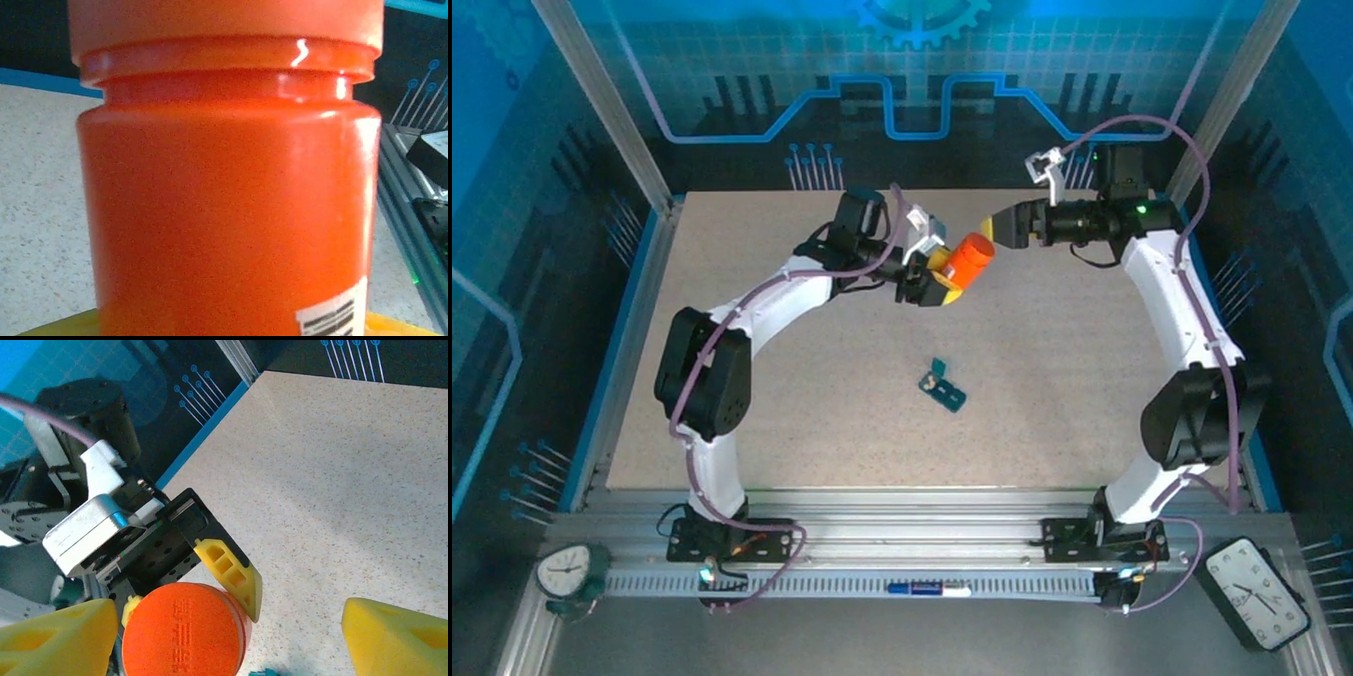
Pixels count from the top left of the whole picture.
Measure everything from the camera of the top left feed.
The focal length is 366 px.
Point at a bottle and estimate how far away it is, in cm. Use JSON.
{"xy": [228, 212], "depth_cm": 4.9}
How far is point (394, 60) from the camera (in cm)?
61.0
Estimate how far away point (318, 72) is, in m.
0.052
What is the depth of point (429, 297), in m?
0.424
